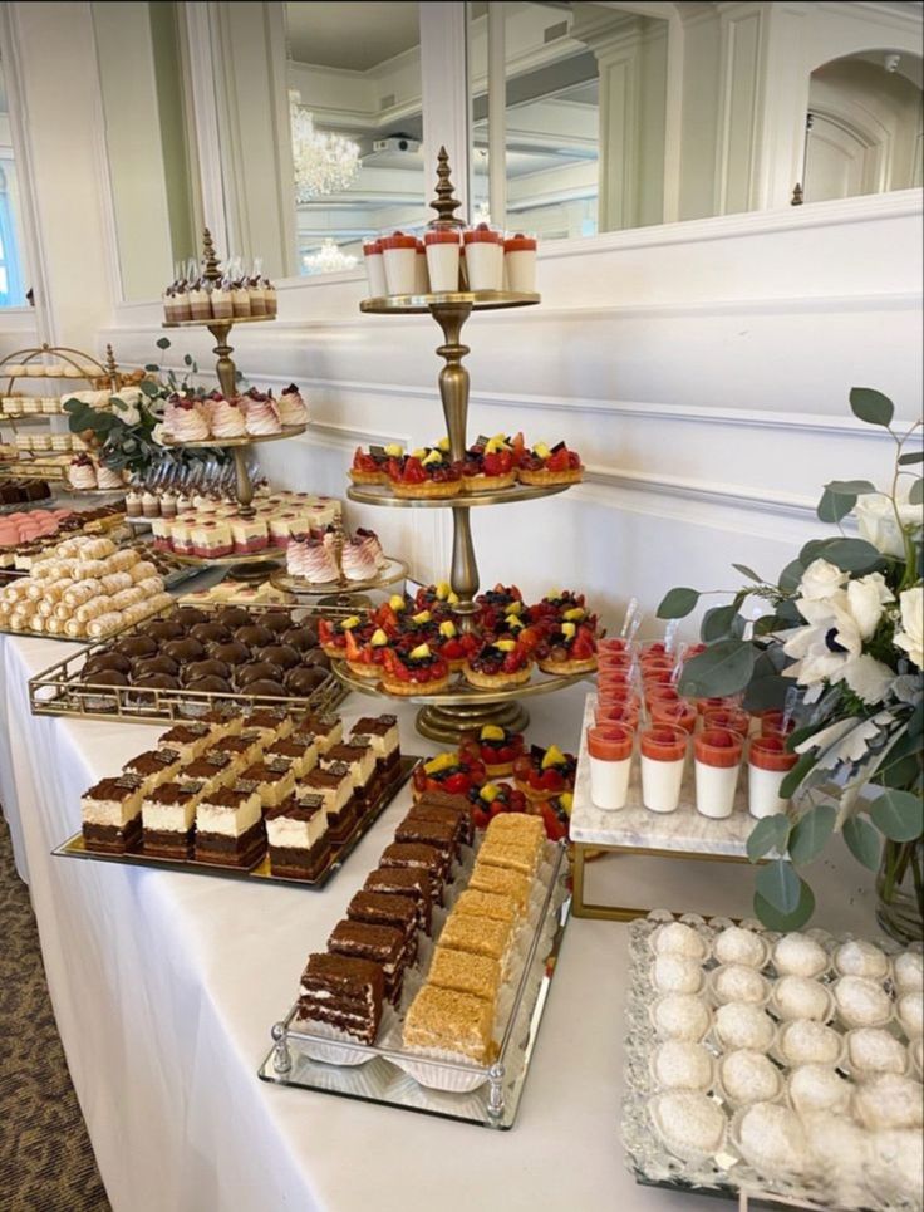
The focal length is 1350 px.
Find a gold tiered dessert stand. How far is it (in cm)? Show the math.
Position in the image: (465, 564)
Edges: (440, 152), (470, 725)
Span in pixels = sqrt((470 - 440)^2 + (725 - 152)^2) = 574 px
Actual span: about 67.2 cm
Depth = focal length * actual span / span in pixels = 1350 * 67.2 / 574 = 158.0 cm
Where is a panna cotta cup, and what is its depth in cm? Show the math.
Position in the image: (717, 770)
Edges: (714, 819), (719, 729)
Span in pixels = sqrt((719 - 714)^2 + (819 - 729)^2) = 90 px
Actual span: about 8.1 cm
Depth = focal length * actual span / span in pixels = 1350 * 8.1 / 90 = 121.5 cm
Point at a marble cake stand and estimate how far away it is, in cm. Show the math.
Position in the image: (648, 830)
Edges: (570, 828), (748, 830)
Span in pixels = sqrt((748 - 570)^2 + (830 - 828)^2) = 178 px
Actual span: about 16.0 cm
Depth = focal length * actual span / span in pixels = 1350 * 16.0 / 178 = 121.3 cm
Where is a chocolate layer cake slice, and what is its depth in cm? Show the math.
Position in the image: (343, 995)
Edges: (305, 967), (379, 1021)
Span in pixels = sqrt((379 - 305)^2 + (1021 - 967)^2) = 92 px
Actual span: about 7.5 cm
Depth = focal length * actual span / span in pixels = 1350 * 7.5 / 92 = 110.1 cm
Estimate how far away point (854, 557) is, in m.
1.077
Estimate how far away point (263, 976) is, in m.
1.214
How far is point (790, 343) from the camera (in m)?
1.386
